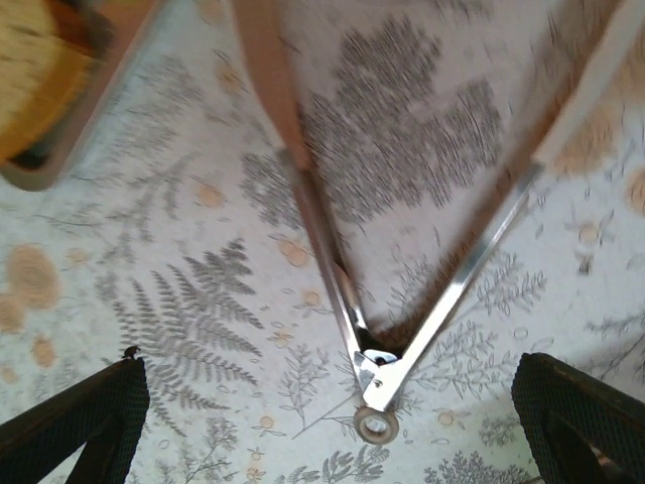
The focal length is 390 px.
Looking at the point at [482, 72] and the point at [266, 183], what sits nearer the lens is the point at [482, 72].
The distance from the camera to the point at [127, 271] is 24.4 cm.
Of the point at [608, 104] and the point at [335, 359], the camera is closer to the point at [608, 104].
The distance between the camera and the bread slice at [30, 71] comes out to 20.0 cm.
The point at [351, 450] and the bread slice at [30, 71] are 26.9 cm apart.
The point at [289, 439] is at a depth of 23.8 cm.
